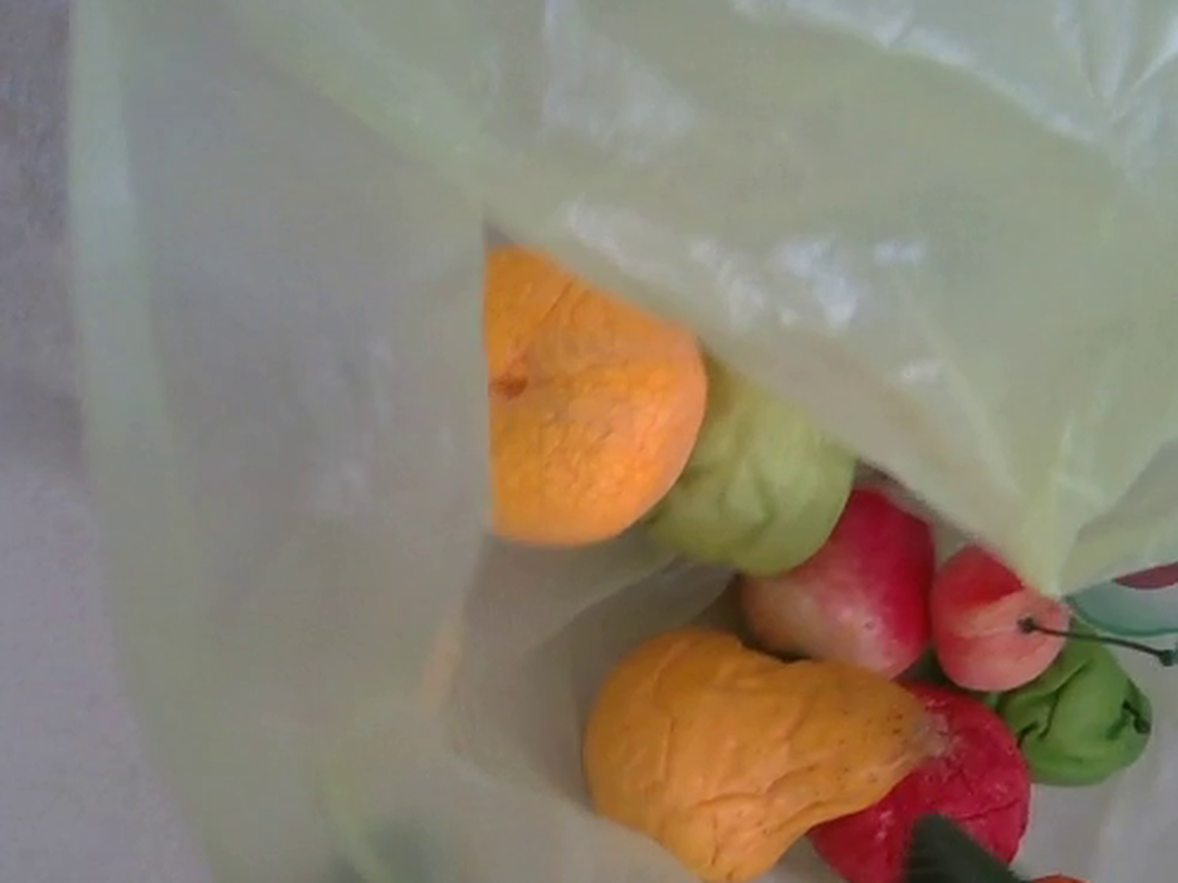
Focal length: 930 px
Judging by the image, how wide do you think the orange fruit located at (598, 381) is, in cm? Approx. 4.3 cm.
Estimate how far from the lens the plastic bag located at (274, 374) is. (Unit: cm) Approx. 21.7 cm.
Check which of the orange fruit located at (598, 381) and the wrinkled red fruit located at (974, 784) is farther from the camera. The wrinkled red fruit.
